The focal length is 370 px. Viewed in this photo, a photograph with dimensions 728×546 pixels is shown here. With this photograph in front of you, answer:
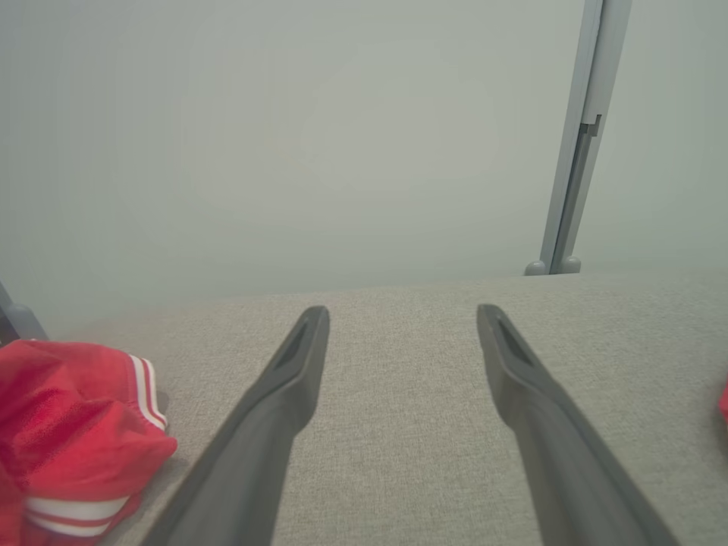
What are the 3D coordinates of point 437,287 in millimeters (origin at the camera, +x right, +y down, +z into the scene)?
(79, 16, 403)

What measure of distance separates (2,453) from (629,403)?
33.3 centimetres

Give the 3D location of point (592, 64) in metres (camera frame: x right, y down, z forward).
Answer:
(0.356, -0.328, 0.551)

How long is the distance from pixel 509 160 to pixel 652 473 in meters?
0.532

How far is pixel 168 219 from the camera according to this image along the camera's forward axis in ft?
2.107

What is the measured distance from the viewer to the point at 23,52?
52.6 cm

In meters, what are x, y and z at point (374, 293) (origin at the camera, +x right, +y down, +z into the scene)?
(0.011, 0.023, 0.405)

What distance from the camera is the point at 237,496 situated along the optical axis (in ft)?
0.193

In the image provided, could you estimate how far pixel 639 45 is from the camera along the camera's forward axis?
1.742 feet

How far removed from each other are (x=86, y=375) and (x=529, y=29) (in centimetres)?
64.9

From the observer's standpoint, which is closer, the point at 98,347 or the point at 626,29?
the point at 98,347

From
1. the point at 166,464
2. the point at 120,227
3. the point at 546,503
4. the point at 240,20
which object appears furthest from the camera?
the point at 120,227

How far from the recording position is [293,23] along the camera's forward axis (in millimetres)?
525

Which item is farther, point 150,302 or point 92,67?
point 150,302

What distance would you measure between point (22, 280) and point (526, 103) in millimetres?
890

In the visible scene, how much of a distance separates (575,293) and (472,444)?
23.2 centimetres

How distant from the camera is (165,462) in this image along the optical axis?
229mm

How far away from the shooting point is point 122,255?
66.8 centimetres

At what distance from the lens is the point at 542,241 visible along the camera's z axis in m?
0.686

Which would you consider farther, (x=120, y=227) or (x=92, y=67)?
(x=120, y=227)

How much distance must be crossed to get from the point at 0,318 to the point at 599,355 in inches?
37.09

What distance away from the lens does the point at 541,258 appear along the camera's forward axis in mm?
702

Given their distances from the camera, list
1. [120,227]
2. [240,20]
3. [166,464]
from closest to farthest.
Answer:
[166,464] < [240,20] < [120,227]
